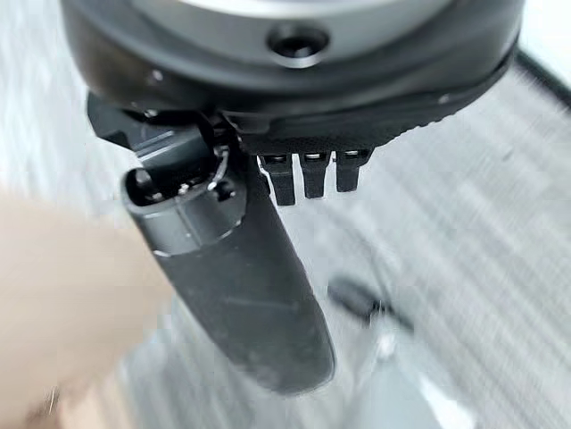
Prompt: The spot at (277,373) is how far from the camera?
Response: approximately 11.4 centimeters

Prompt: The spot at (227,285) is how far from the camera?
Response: approximately 7.7 centimeters

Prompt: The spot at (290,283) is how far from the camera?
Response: approximately 8.6 centimeters

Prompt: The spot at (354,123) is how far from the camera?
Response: approximately 5.3 centimeters

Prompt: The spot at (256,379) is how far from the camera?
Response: approximately 11.5 centimeters

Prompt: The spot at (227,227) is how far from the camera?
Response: approximately 6.7 centimeters

